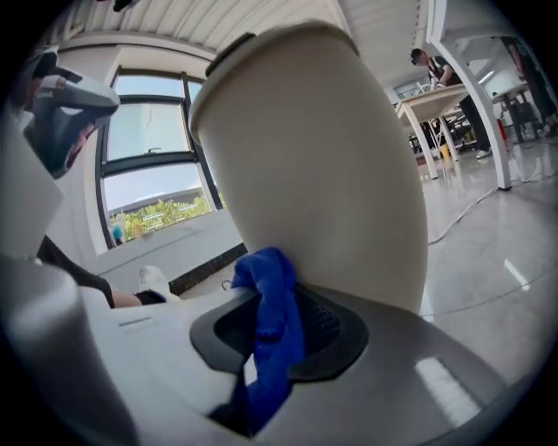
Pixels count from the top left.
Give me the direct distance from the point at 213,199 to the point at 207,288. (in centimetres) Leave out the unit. 78.5
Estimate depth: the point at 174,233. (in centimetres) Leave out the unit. 63.5
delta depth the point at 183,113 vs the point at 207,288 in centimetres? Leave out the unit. 41.4
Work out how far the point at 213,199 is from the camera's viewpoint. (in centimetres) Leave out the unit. 110.6
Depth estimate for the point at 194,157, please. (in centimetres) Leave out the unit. 107.2
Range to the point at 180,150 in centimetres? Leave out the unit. 100.5
